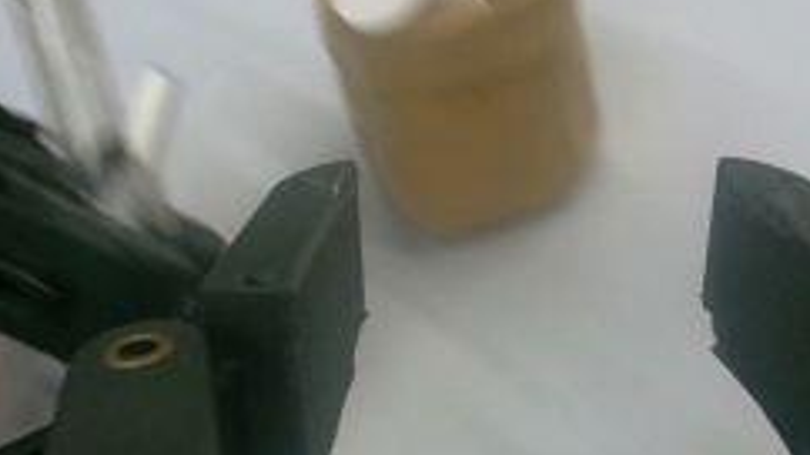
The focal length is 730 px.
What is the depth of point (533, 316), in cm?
19.9
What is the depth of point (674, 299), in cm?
19.5
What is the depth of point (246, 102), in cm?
28.6
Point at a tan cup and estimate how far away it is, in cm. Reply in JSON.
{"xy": [466, 92], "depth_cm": 17.6}
